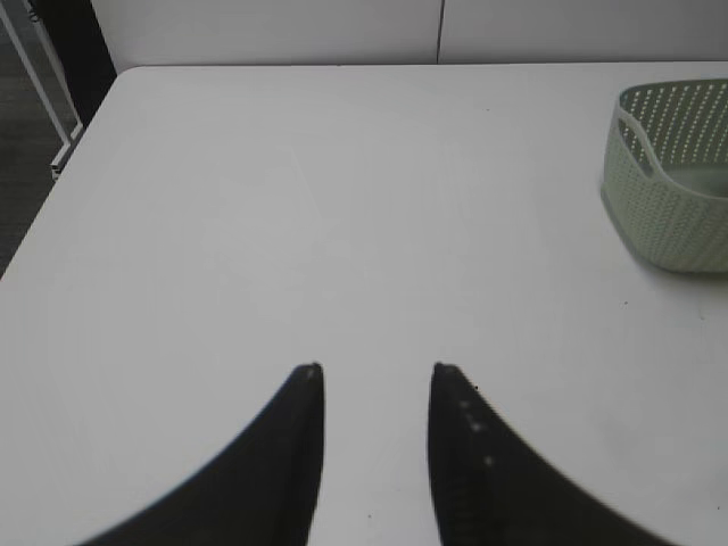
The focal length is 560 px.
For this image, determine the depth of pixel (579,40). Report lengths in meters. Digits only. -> 0.654
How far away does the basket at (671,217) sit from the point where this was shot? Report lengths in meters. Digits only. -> 0.395
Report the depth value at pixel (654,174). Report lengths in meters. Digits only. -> 0.397
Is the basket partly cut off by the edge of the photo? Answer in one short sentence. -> Yes, the right side of the basket is out of view.
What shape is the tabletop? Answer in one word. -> Rectangular
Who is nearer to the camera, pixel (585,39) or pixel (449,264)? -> pixel (449,264)
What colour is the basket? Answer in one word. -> Green
